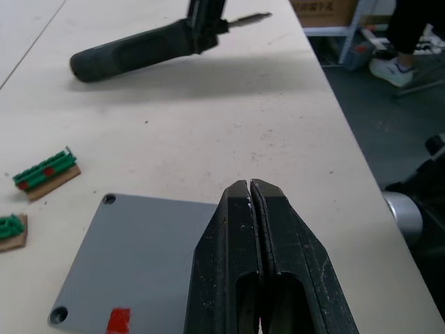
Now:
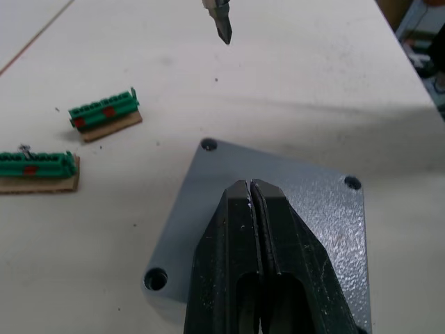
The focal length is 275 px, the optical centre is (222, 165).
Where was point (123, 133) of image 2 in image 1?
[64, 187]
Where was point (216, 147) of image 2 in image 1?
[115, 200]
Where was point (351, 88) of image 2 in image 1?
[268, 107]
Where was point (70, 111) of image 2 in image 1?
[14, 178]
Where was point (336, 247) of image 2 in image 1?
hidden
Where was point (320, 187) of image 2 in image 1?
[193, 222]
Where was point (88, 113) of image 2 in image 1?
[30, 177]
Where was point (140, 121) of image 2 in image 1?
[79, 173]
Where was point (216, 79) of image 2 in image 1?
[146, 121]
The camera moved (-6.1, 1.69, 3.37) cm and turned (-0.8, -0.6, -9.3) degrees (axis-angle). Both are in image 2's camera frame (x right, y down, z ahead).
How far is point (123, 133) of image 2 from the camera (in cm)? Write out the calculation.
In image 1: (64, 187)
Lens distortion: small
Corrected for the turn = (64, 187) rotated by (0.8, 0.6, 9.3) degrees = (67, 158)
Disparity in x = 67 - 123 = -56 px
Pixels from centre = 67 - 222 = -155 px
Depth = (focal length * move right - pixels from centre * move ahead) / disparity = (275 * (-6.1) - (-155) * 3.37) / (-56) = (-1677.5 - (-522.35)) / (-56) = -1155.15 / (-56) = 20.6 cm
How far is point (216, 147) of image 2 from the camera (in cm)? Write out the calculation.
In image 1: (115, 200)
Lens distortion: small
Corrected for the turn = (115, 200) rotated by (0.8, 0.6, 9.3) degrees = (115, 179)
Disparity in x = 115 - 216 = -101 px
Pixels from centre = 115 - 222 = -107 px
Depth = (focal length * move right - pixels from centre * move ahead) / disparity = (275 * (-6.1) - (-107) * 3.37) / (-101) = (-1677.5 - (-360.59)) / (-101) = -1316.91 / (-101) = 13.0 cm
